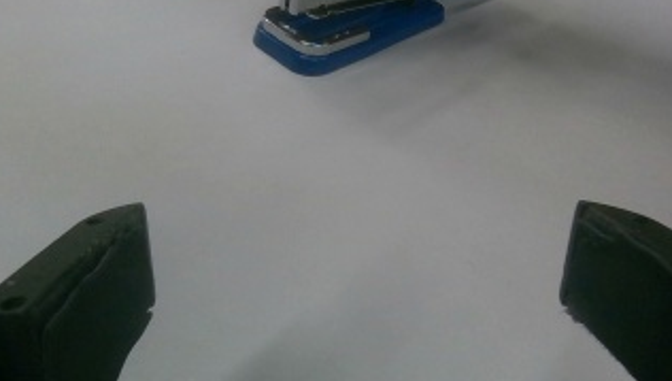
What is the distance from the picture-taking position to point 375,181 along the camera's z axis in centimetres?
20.6

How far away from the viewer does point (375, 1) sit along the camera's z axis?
0.931 ft

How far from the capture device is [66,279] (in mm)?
63

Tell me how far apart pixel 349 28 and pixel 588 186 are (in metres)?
0.15

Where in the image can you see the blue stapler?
(358, 11)

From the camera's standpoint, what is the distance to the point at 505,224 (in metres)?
0.20

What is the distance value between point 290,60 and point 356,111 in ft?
0.17

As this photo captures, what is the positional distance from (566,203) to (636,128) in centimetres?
9.2

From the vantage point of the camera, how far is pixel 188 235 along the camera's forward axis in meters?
0.17

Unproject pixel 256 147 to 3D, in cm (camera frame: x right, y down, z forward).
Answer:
(-3.7, -1.9, 21.1)

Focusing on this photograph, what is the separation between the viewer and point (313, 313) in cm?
15.7

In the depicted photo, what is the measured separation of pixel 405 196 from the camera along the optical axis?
20.2cm

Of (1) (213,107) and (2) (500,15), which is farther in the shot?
(2) (500,15)

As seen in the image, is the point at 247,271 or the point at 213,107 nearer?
the point at 247,271

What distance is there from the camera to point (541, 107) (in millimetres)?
268

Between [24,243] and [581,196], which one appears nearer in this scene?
[24,243]

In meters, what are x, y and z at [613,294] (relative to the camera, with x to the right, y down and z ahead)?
(0.048, 0.018, 0.083)

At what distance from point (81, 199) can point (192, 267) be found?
56mm
